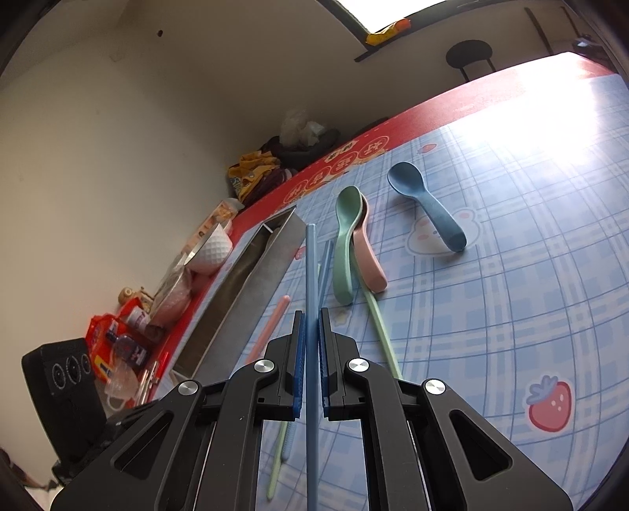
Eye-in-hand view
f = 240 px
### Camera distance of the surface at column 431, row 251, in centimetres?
Roughly 17.0 centimetres.

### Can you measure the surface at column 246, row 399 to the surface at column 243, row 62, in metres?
They're about 1.532 metres apart.

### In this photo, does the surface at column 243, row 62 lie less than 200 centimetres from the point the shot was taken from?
Yes

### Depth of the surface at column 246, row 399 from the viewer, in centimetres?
Looks like 6.2 centimetres.

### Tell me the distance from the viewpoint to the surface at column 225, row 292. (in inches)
Somewhere near 13.3 inches.

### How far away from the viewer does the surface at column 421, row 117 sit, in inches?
Its depth is about 14.2 inches.

